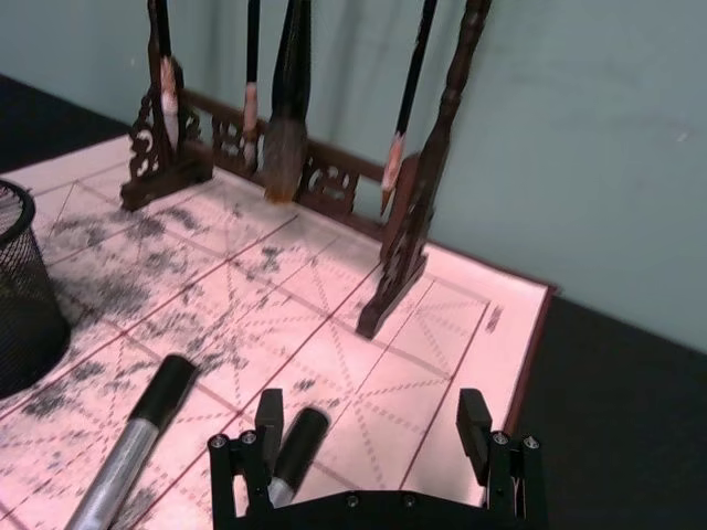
Q: Calculate the distance from the spot at pixel <278, 330> to the spot at pixel <560, 506>.
A: 129 millimeters
B: 82 millimeters
C: 203 millimeters
D: 320 millimeters
A: C: 203 millimeters
Q: Tell me: the spot at pixel <338, 52> or the spot at pixel <560, 506>, which is nearer the camera?
A: the spot at pixel <338, 52>
B: the spot at pixel <560, 506>
A: B: the spot at pixel <560, 506>
Q: Is it the spot at pixel <151, 148> or the spot at pixel <278, 330> that's closer to the camera?
A: the spot at pixel <278, 330>
B: the spot at pixel <151, 148>
A: A: the spot at pixel <278, 330>
